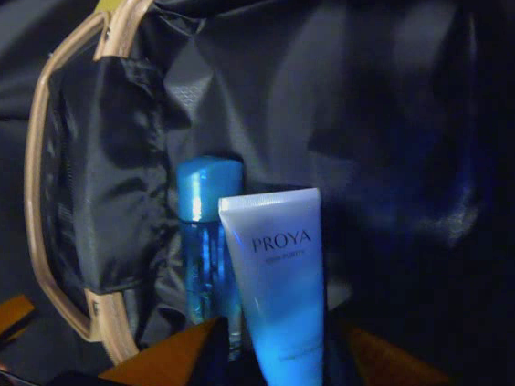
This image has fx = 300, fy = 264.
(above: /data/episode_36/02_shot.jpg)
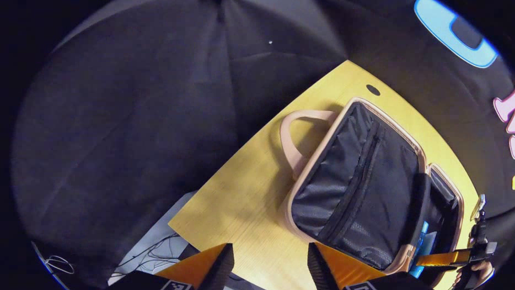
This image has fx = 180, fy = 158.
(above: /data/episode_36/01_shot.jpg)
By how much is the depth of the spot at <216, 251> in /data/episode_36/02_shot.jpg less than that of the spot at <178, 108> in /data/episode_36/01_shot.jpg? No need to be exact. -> 25 cm
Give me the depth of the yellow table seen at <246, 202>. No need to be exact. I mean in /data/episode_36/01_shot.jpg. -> 25 cm
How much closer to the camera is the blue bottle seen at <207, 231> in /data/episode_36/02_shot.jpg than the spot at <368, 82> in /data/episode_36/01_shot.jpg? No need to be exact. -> 31 cm
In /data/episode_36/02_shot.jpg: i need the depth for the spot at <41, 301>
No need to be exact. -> 59 cm
